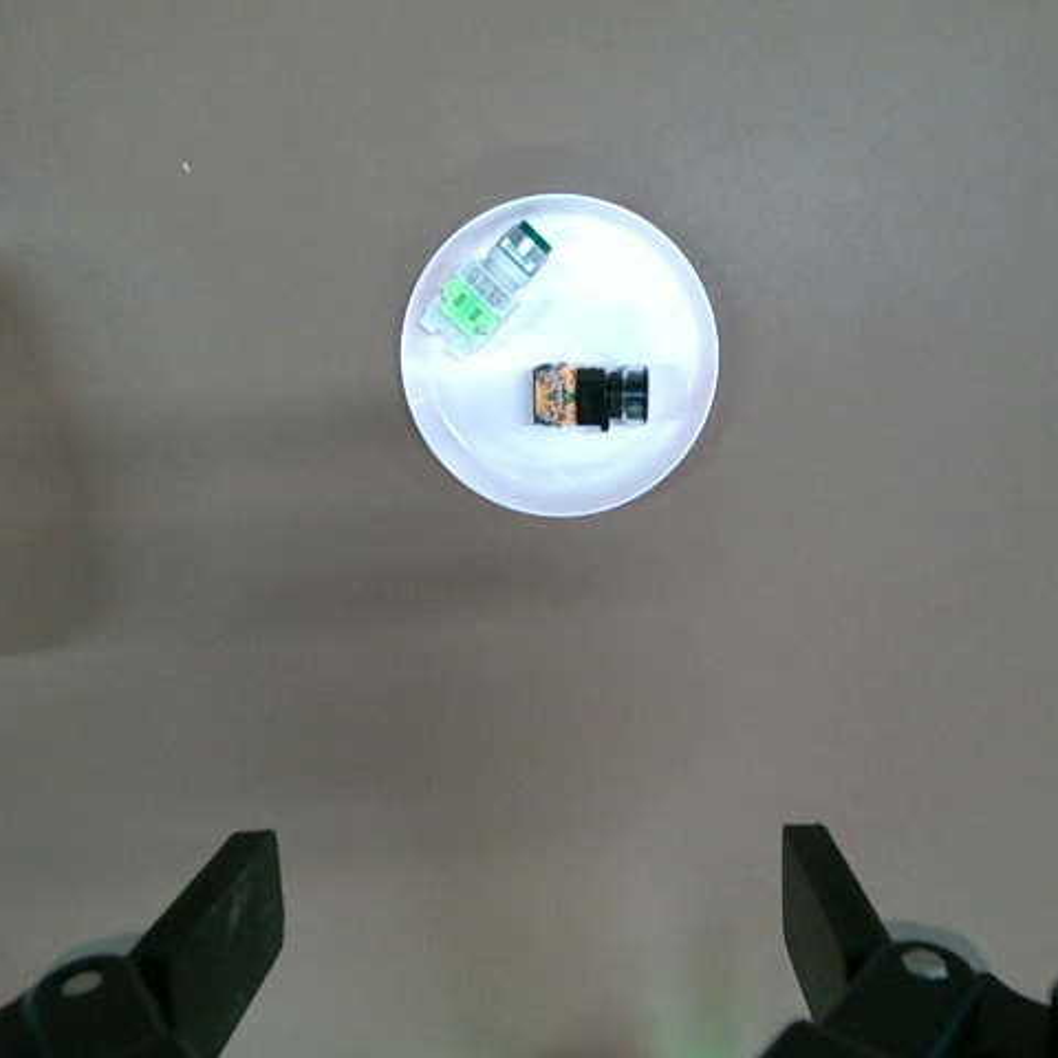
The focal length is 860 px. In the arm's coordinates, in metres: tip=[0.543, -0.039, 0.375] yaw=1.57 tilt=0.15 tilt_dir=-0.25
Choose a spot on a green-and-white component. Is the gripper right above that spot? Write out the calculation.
Green-and-white component: pixel (477, 298)
Spot straight below the gripper: (584, 474)
Gap right in the picture ≈ -0.057 m
Gap up in the picture ≈ 0.106 m
Picture right, in the arm's axes = (cos(yaw), sin(yaw)) = (cos(1.57), sin(1.57)) = (0.001, 1.000)
Picture up, in the arm's axes = (-sin(yaw), cos(yaw)) = (-1.000, 0.001)
Move = gap right × picture right + gap up × picture up = -0.057 × (0.001, 1.000) + 0.106 × (-1.000, 0.001) = (-0.106, -0.057) m
Target = tip + move = (0.543, -0.039) + (-0.106, -0.057) = (0.437, -0.096) m
Length of the move = √((-0.106)² + (-0.057)²) = 0.120 m
Lined up (within 0.02 m)? 0.120 ≥ 0.02, so no
